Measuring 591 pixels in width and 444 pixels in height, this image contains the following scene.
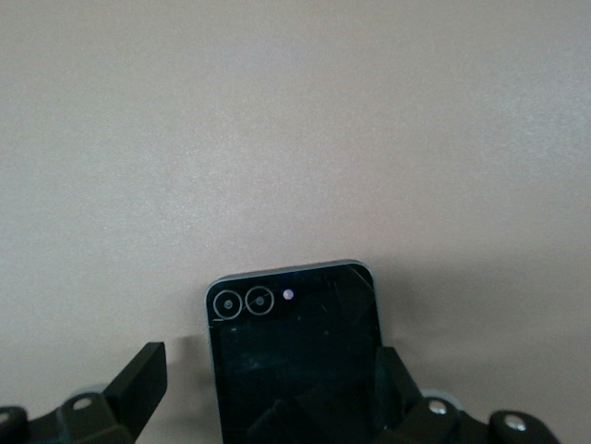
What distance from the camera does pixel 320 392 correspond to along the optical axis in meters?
0.15

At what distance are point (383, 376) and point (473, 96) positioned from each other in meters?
0.13

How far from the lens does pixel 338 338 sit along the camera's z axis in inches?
6.12

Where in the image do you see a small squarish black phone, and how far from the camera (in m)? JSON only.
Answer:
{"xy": [291, 324], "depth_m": 0.155}

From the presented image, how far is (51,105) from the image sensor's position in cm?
17.0

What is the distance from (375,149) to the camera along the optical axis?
6.61 inches

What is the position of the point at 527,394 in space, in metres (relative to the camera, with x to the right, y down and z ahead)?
(0.106, 0.078, 0.163)

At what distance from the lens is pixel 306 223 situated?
0.17 metres

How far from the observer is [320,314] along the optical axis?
0.16 metres

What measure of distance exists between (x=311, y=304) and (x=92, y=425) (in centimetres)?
8.8

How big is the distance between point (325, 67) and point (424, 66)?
0.155 ft

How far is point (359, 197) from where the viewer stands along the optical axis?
0.17 meters

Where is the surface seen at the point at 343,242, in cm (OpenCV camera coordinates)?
(2.1, 0.9, 16.6)

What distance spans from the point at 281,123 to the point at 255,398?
0.406ft

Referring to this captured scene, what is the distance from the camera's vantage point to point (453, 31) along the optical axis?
0.17 m
